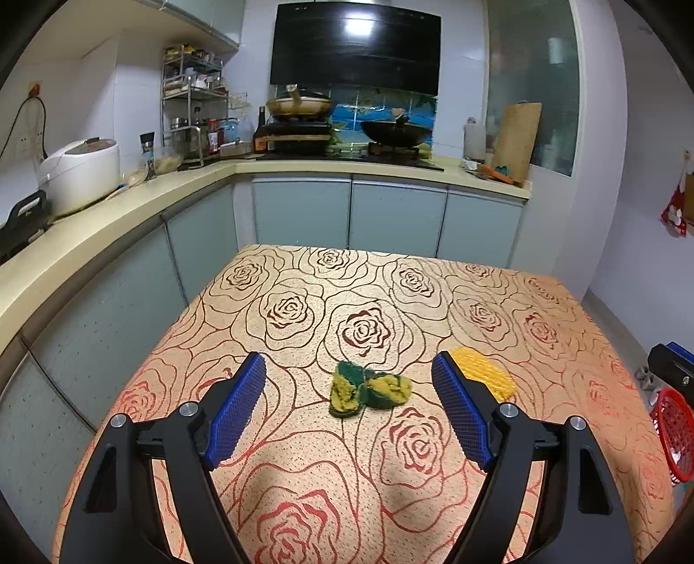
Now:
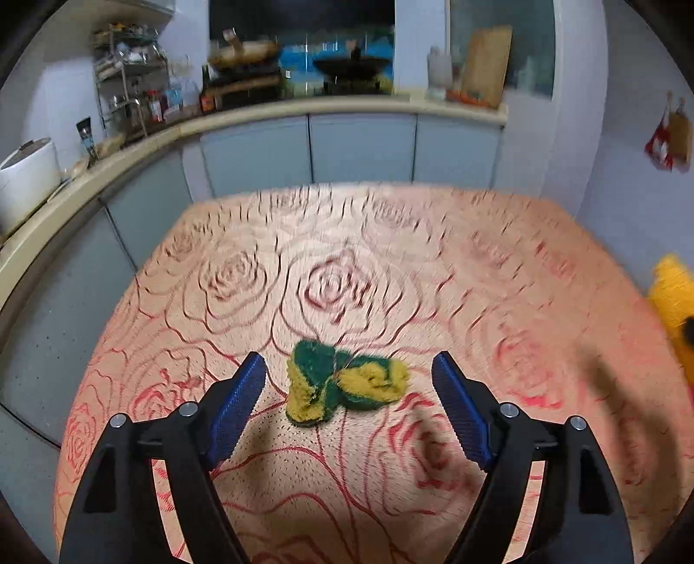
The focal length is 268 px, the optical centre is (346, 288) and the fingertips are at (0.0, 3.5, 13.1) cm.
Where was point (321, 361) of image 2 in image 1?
[355, 374]
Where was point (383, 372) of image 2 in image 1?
[397, 382]
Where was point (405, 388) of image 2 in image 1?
[407, 400]
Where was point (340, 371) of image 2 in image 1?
[369, 380]
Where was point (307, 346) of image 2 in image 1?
[346, 364]
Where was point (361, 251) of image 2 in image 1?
[387, 308]
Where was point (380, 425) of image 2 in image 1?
[385, 424]
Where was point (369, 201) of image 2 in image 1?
[397, 269]
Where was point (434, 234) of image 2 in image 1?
[444, 300]
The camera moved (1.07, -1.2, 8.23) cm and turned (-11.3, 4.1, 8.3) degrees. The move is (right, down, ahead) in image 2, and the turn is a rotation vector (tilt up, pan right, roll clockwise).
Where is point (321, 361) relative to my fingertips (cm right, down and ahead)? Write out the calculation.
Match in image 1: (355, 374)
Lens distortion: small
With the camera's turn undone = (355, 374) rotated by (11.3, -4.1, -8.3) degrees = (344, 318)
Shift in y = 318 - 361 = -43 px
Pixels from centre = 318 - 288 = 30 px
Depth = (focal length * move down - pixels from centre * move ahead) / shift = (268 * (-1.2) - 30 * 8.23) / (-43) = (-321.6 - 246.9) / (-43) = -568.5 / (-43) = 13.2 cm
Right of the camera = (x - centre x) * depth / focal length = (321 - 346) * 13.2 / 268 = -1.2 cm
Down from the camera = (y - centre y) * depth / focal length = (361 - 288) * 13.2 / 268 = 3.6 cm
From the fingertips = (right, down, depth) - fingertips = (-1.2, 3.6, 13.2) - (0.0, 3.5, 13.1) = (-1.2, 0.1, 0.1) cm
Would closing now pinch that exact spot? yes
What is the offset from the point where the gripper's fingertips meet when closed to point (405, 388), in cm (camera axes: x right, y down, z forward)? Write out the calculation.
Match in image 1: (407, 400)
Lens distortion: too large to triangulate
Depth ~ 14.6 cm
Right of the camera ~ 3.4 cm
Down from the camera ~ 5.8 cm
From the fingertips = (right, down, depth) - fingertips = (3.4, 5.8, 14.6) - (0.0, 3.5, 13.1) = (3.4, 2.3, 1.5) cm
Would closing now pinch that exact spot? no
